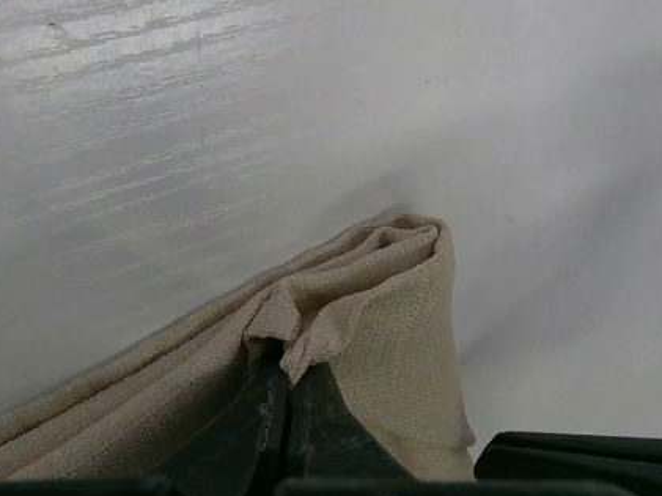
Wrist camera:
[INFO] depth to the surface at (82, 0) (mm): 112
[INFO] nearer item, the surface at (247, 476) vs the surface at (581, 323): surface at (247, 476)
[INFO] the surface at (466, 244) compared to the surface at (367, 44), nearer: surface at (367, 44)
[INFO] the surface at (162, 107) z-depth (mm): 125
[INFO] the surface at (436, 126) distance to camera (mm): 170
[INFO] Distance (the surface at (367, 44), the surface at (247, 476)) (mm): 110
